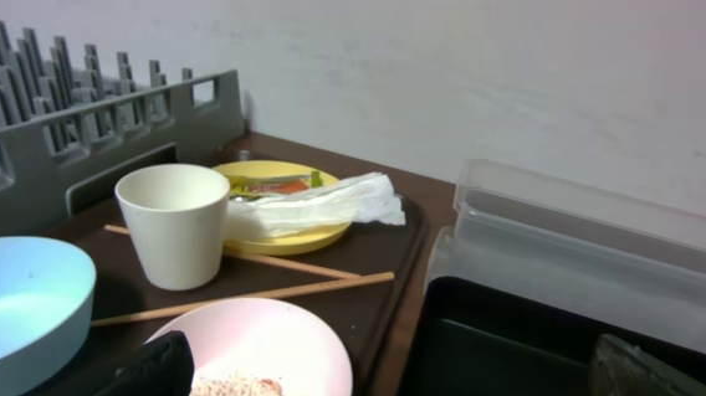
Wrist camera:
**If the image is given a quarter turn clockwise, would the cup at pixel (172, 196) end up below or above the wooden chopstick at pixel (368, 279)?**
above

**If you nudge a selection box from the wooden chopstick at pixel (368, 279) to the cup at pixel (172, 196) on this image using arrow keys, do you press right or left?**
left

